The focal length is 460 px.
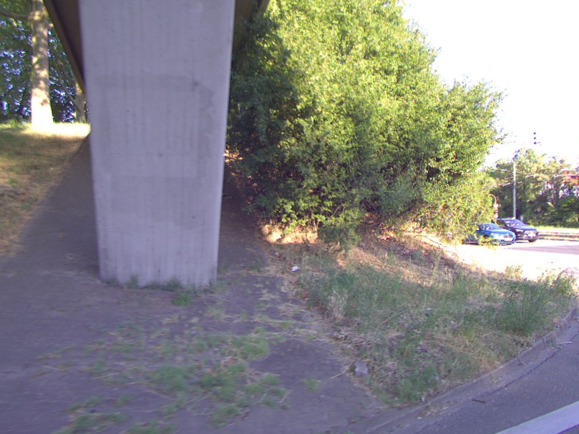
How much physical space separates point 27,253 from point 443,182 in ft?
26.7

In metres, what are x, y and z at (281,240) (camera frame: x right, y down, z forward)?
(-0.15, 0.43, 8.72)

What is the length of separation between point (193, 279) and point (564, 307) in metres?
5.89

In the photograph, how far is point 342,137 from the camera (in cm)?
809

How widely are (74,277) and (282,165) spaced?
4398 mm

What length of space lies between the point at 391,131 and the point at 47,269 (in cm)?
641

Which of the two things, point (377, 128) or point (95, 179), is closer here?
point (95, 179)

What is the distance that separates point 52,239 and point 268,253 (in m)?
3.42

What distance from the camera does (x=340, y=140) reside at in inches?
313

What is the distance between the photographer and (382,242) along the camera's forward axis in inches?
440

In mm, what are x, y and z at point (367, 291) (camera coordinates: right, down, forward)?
(1108, 1019, 6671)

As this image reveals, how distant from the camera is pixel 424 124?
30.6 ft

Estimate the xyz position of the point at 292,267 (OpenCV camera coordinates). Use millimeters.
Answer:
(55, 775, 7347)

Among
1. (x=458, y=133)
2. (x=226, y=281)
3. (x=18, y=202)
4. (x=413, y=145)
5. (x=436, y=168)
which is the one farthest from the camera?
(x=436, y=168)

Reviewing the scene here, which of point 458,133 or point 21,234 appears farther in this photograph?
point 458,133

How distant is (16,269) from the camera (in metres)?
5.32

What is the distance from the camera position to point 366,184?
848 centimetres

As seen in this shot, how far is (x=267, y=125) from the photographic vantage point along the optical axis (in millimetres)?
7747

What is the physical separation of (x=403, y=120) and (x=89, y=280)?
6284mm

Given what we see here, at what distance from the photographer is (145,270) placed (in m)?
5.66

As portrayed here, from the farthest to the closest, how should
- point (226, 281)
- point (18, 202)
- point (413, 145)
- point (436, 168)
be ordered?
point (436, 168) > point (413, 145) > point (18, 202) > point (226, 281)

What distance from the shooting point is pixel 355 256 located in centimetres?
882

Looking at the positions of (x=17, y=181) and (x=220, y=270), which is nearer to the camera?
(x=220, y=270)
